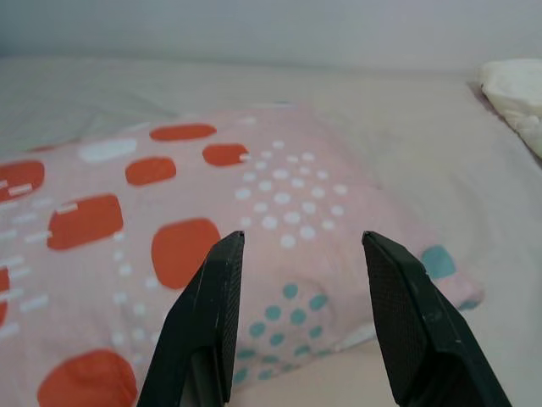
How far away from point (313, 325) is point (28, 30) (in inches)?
39.90

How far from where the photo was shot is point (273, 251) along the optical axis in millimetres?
289

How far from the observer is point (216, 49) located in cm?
86.4

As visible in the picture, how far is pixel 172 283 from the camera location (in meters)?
0.258

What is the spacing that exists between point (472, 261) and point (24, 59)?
3.619ft

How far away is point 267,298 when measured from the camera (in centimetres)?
27.6

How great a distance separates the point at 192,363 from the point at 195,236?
0.729ft

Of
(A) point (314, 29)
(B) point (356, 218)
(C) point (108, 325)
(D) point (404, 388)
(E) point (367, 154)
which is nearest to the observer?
(D) point (404, 388)

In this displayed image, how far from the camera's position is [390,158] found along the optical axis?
61.7cm

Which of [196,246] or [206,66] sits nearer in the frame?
[196,246]

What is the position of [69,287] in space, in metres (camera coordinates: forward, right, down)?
(0.243, -0.144, 0.062)

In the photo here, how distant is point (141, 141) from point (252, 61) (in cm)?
59.9

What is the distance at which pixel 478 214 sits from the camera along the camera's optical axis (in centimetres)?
52.1

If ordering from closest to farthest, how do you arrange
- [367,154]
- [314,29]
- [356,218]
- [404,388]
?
[404,388] → [356,218] → [367,154] → [314,29]

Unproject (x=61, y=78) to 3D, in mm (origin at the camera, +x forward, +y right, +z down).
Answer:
(833, -515, -296)

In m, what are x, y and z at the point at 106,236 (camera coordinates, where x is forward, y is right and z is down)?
(0.268, -0.130, 0.029)

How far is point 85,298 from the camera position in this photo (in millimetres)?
241

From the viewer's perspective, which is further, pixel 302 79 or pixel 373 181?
pixel 302 79

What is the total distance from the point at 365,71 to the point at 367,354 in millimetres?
712

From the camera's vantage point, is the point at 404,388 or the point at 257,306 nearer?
the point at 404,388

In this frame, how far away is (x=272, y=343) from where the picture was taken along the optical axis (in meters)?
0.280

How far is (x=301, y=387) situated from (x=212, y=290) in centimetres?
31.5

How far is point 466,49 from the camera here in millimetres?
831
